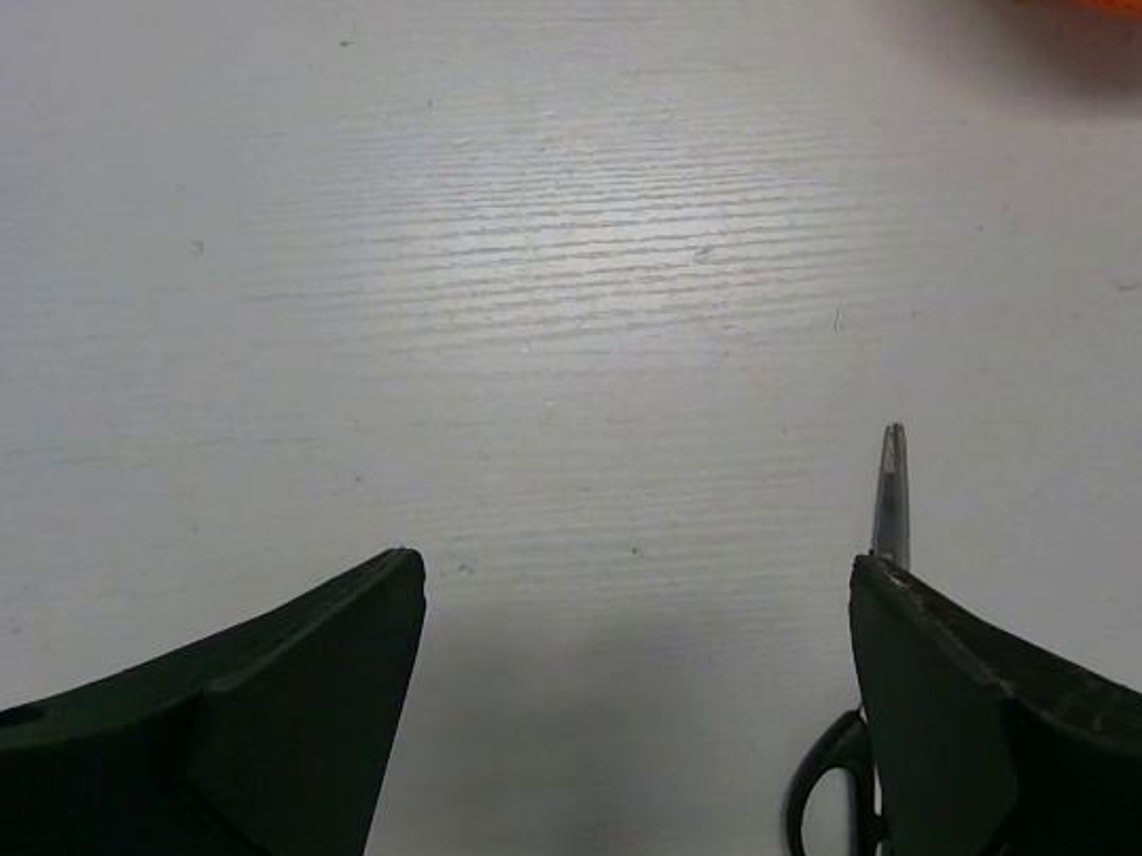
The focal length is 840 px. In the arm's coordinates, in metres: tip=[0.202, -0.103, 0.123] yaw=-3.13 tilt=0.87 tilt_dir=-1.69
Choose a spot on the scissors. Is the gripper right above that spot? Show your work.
Scissors: pixel (893, 492)
Spot straight below the gripper: (590, 521)
Offset right in the image ≈ 0.099 m
Offset up in the image ≈ 0.010 m
Image right, in the arm's axes = (cos(yaw), sin(yaw)) = (cos(-3.13), sin(-3.13)) = (-1.000, -0.012)
Image up, in the arm's axes = (-sin(yaw), cos(yaw)) = (0.012, -1.000)
Move = offset right * image right + offset up * image up = 0.099 * (-1.000, -0.012) + 0.010 * (0.012, -1.000) = (-0.099, -0.011) m
Goal = tip + move = (0.202, -0.103) + (-0.099, -0.011) = (0.103, -0.114) m
Length of the move = sqrt((-0.099)^2 + (-0.011)^2) = 0.100 m
Lined up (within 0.02 m)? 0.100 >= 0.02, so no
